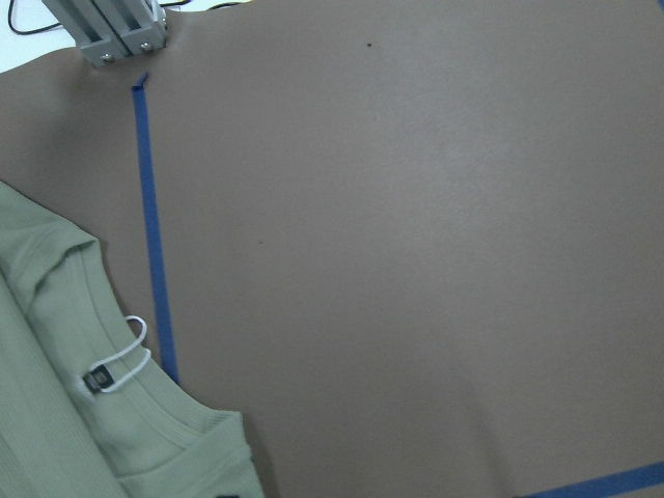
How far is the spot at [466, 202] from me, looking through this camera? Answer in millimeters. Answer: Looks like 314 millimeters.
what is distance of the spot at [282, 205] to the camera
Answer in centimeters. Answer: Depth: 33.1 centimeters.
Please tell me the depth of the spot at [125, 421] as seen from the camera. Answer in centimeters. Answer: Maybe 29.2 centimeters.
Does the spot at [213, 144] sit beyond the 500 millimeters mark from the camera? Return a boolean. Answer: false
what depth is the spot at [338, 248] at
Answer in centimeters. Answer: 31.5 centimeters, roughly.
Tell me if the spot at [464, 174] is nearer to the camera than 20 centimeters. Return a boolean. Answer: false
